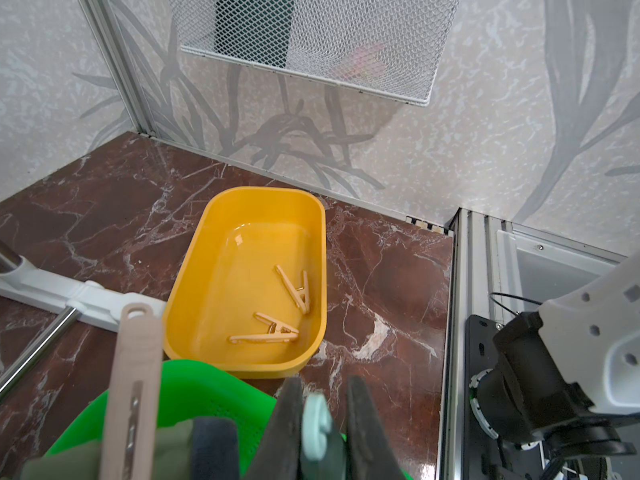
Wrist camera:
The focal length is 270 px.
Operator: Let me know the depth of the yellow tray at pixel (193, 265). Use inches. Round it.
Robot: 13
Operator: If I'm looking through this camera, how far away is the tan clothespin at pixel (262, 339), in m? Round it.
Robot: 0.31
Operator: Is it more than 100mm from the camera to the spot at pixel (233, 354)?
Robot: yes
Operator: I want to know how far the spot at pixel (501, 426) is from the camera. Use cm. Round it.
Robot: 26
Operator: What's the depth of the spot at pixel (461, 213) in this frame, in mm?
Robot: 495
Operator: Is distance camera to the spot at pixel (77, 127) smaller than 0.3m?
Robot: no
